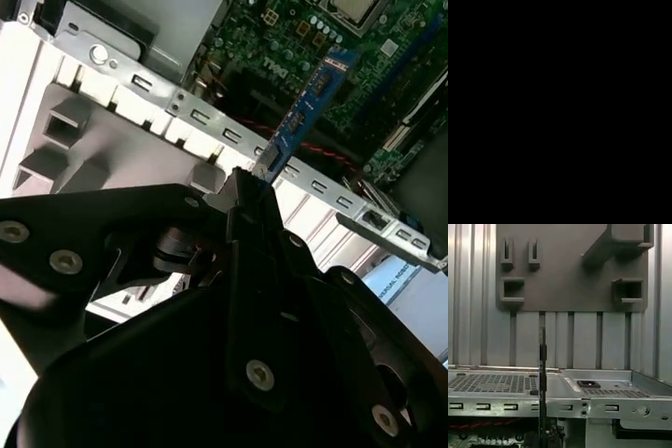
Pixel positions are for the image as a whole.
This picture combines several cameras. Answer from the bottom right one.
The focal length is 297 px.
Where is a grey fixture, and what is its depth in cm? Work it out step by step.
Position in the image: (573, 234)
Edges: (496, 229), (653, 229)
Size in pixels = 653 - 496 = 157 px
Real size ≈ 20.2 cm
Depth = focal length × real size / size in pixels = 297 × 20.2 / 157 = 38.2 cm
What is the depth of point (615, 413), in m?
0.239
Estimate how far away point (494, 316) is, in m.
0.407
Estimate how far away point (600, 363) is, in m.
0.408
